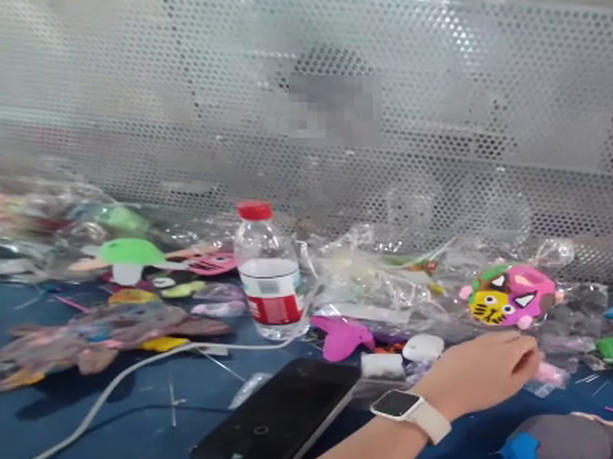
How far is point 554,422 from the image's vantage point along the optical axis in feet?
1.05

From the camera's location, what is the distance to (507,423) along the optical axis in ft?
1.28

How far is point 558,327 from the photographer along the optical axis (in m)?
0.56

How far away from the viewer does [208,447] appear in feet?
1.29

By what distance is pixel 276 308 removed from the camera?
602 millimetres

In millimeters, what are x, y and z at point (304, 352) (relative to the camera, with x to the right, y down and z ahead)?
(-12, 203, 593)

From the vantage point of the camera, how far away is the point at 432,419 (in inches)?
13.29

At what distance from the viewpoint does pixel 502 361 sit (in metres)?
0.38

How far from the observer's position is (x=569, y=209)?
68.7 centimetres

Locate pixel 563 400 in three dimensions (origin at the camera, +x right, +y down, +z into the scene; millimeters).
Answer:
(276, 251, 422)

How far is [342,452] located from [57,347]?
0.42m

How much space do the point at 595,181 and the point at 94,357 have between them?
29.18 inches

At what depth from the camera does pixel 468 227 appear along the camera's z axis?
78.5 centimetres

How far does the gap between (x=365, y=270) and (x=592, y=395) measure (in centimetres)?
37.7

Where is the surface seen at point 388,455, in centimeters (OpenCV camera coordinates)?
(5.2, 23.7, 32.8)
